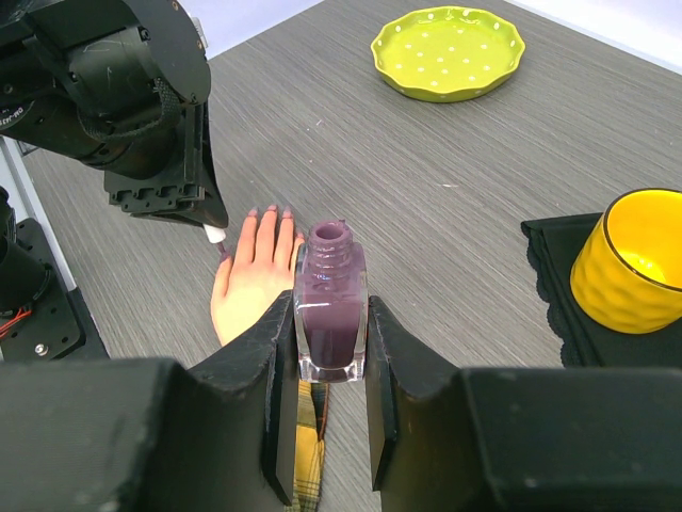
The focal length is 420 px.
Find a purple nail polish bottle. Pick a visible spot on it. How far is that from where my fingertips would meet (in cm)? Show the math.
Where the fingertips would meet: pixel (334, 306), depth ≈ 14.9 cm
Purple nail polish bottle: pixel (330, 288), depth ≈ 11.2 cm
Ahead = object depth − fingertip depth = 11.2 − 14.9 = -3.7 cm
Right of the fingertips ≈ 0.0 cm
Down from the fingertips ≈ -0.9 cm
Distance = √(ahead² + right² + down²) = √((-3.7)² + 0.0² + (-0.9)²) = 3.8 cm
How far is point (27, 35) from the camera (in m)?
0.183
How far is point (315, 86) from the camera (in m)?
0.567
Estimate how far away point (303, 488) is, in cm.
29.4
